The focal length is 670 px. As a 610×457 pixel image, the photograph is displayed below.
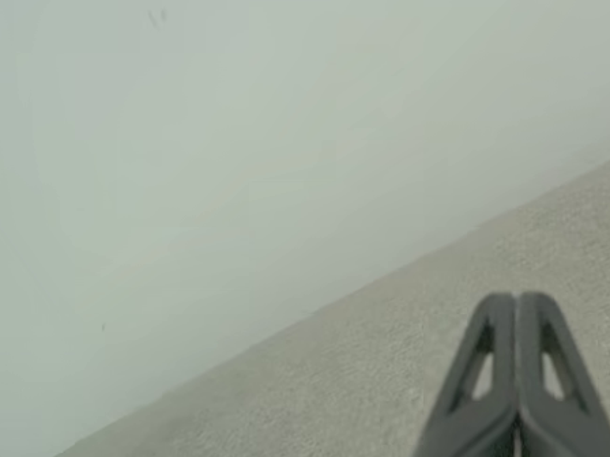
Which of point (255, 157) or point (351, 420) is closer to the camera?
point (351, 420)

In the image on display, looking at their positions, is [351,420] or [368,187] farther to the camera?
[368,187]

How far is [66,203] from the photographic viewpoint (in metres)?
0.807

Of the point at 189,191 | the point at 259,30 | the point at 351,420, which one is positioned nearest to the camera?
the point at 351,420

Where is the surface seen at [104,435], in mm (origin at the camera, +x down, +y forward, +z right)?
(190, 671, -177)

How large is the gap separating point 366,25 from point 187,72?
0.179 m

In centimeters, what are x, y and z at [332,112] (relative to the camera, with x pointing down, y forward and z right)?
(-11.1, 66.5, 2.7)

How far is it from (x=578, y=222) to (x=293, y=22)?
0.354 meters

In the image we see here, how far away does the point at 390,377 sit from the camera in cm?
37.4

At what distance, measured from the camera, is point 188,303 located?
832 millimetres

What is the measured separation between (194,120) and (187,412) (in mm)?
295

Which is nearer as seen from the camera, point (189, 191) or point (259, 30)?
point (259, 30)

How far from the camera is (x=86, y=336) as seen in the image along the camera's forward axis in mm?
899

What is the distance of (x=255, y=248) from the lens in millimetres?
767

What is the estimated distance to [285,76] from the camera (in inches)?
26.14

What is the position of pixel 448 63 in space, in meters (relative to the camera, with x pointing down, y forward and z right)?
(-0.151, 0.609, 0.127)

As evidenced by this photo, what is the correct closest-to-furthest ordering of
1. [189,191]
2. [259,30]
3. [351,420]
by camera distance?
[351,420], [259,30], [189,191]

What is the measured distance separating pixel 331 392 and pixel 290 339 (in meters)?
0.144

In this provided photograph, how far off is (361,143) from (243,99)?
0.383ft

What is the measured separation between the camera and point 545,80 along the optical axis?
0.588m

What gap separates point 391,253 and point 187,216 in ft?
0.711

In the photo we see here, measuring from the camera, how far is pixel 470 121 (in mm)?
628

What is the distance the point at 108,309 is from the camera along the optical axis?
86.9cm
